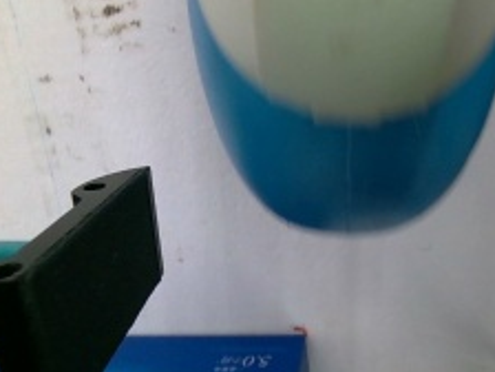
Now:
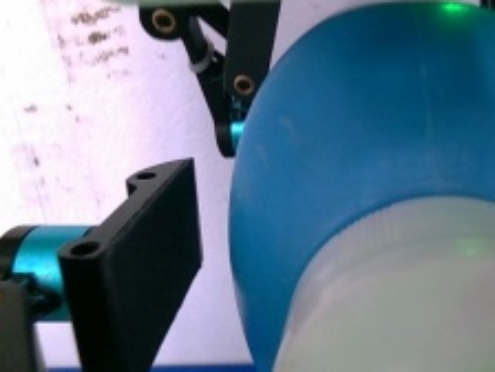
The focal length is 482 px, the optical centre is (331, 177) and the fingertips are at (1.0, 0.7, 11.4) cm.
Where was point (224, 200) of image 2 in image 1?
[228, 172]
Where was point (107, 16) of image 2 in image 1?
out of view
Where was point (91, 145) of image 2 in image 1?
[102, 115]
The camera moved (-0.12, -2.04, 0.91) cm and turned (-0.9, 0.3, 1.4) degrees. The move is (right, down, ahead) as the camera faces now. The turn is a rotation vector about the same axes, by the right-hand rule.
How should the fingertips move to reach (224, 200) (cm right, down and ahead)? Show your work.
Match in image 1: (228, 172)
Lens distortion: small
Corrected for the turn = (228, 172) rotated by (0.9, -0.3, -1.4) degrees = (225, 167)
Parallax in y = 167 - 200 = -33 px
Pixels from centre = 167 - 177 = -10 px
Depth = (focal length × move down - pixels from centre × move ahead) / parallax = (482 × (-2.04) - (-10) × 0.91) / (-33) = (-983.28 - (-9.1)) / (-33) = -974.18 / (-33) = 29.5 cm
Right of the camera = (x - centre x) × depth / focal length = (224 - 331) × 29.5 / 482 = -6.5 cm
Down from the camera = (y - centre y) × depth / focal length = (200 - 177) × 29.5 / 482 = 1.4 cm
Offset = (right, down, depth) - fingertips = (-6.5, 1.4, 29.5) - (1.0, 0.7, 11.4) = (-7.5, 0.7, 18.1) cm
Would closing now pinch that exact spot? no
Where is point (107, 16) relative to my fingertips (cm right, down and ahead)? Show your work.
Match in image 1: out of view, so can't triangulate
Estimated depth ≈ 26.1 cm
Right of the camera ≈ -12.3 cm
Down from the camera ≈ -8.8 cm
Offset = (right, down, depth) - fingertips = (-12.3, -8.8, 26.1) - (1.0, 0.7, 11.4) = (-13.3, -9.5, 14.7) cm
Would closing now pinch that exact spot? no
